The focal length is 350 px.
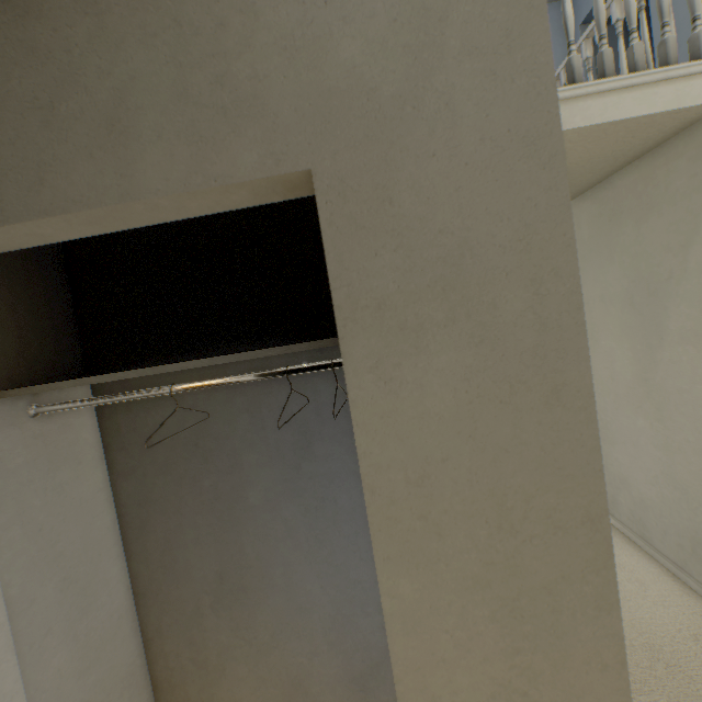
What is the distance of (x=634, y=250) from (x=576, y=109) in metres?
1.05

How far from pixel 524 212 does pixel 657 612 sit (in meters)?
2.57

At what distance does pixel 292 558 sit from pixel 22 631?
2.69 ft

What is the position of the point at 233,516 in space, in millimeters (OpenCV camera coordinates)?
(-474, 663, 1410)

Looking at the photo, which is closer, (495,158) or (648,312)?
(495,158)

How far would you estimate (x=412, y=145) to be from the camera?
0.61 m

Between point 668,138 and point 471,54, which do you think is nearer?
point 471,54

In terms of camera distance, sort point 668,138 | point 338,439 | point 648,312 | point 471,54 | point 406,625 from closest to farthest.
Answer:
1. point 471,54
2. point 406,625
3. point 338,439
4. point 668,138
5. point 648,312

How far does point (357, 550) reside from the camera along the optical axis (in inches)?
54.9

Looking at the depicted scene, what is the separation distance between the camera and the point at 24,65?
0.64 m

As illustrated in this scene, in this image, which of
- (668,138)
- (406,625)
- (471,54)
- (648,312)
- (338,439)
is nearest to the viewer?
(471,54)

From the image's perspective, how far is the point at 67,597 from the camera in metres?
1.17

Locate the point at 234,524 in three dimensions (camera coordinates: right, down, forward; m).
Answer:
(-0.47, 0.70, 1.41)

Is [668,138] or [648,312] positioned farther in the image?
[648,312]

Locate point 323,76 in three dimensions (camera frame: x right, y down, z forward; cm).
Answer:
(-5, -48, 61)

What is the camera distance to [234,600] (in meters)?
1.43

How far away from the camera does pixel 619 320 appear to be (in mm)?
2314

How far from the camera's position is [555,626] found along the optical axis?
2.15ft

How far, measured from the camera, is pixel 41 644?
107cm

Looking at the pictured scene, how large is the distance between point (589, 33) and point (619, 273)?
5.09ft

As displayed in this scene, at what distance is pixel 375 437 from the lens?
0.65m

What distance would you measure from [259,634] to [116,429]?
102 centimetres

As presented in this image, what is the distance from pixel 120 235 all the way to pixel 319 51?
1.13 meters
